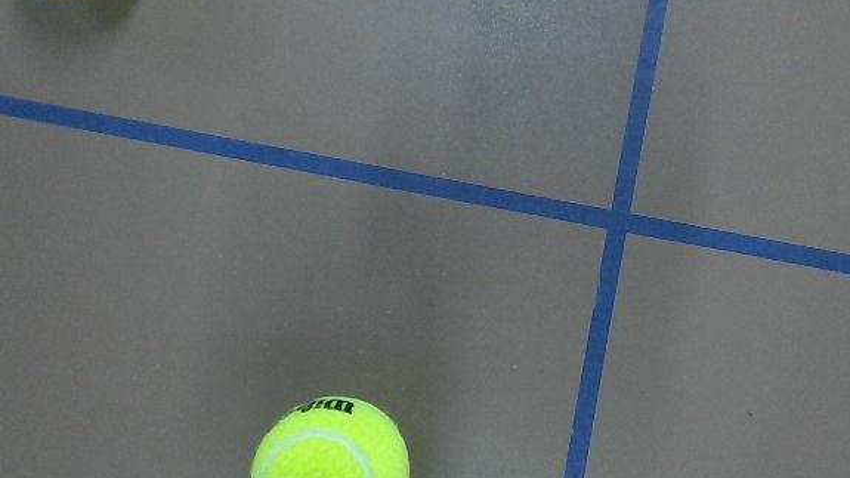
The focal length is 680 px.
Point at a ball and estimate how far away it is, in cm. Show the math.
Location: (330, 474)
Endpoints: (252, 476), (408, 476)
Span in pixels = 408 - 252 = 156 px
True span ≈ 6.7 cm
Depth = focal length * true span / span in pixels = 680 * 6.7 / 156 = 29.2 cm
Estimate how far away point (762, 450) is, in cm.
34.5
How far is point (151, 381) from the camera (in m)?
0.35
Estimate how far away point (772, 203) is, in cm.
35.6
